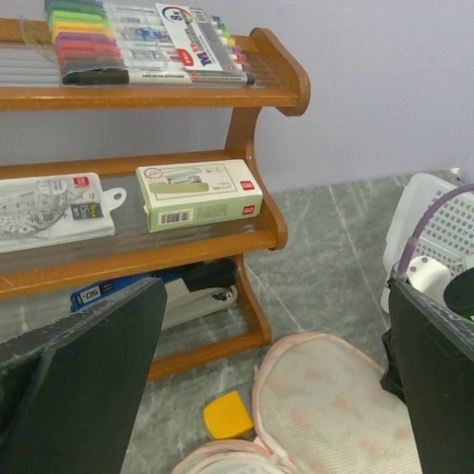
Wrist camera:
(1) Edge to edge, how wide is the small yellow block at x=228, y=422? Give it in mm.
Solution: 43 millimeters.
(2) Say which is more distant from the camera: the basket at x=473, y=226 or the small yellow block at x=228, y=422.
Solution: The basket.
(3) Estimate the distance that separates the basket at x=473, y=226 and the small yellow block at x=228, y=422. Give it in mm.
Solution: 500 millimeters.
